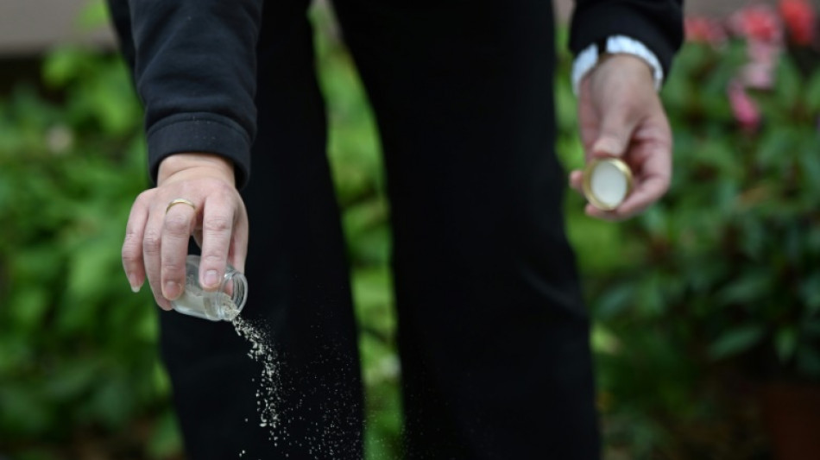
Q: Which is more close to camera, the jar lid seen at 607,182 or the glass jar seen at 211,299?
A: The glass jar
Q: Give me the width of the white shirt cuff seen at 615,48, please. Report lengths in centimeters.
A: About 7.6 cm
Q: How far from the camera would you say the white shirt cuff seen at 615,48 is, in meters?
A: About 1.535 m
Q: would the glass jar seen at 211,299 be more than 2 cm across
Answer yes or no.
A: Yes
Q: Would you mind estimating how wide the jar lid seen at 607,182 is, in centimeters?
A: About 4.7 cm
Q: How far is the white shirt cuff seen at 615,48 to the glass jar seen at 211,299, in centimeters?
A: About 52.3 cm
